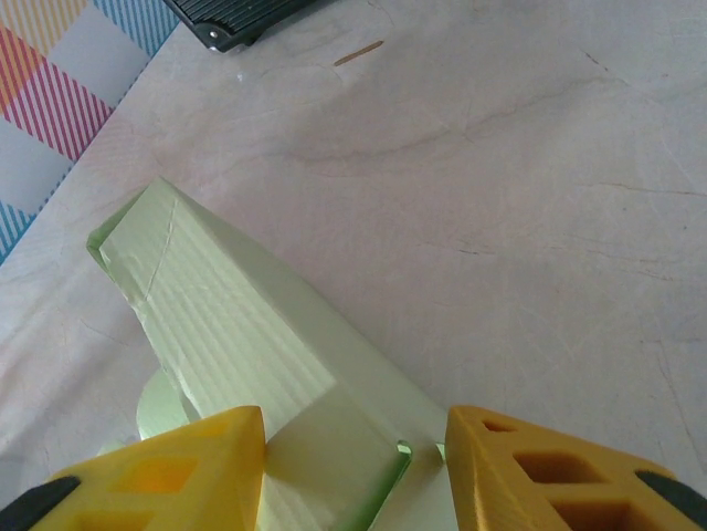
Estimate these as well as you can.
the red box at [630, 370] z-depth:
not found
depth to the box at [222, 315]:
4.8 inches
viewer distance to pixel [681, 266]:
6.1 inches
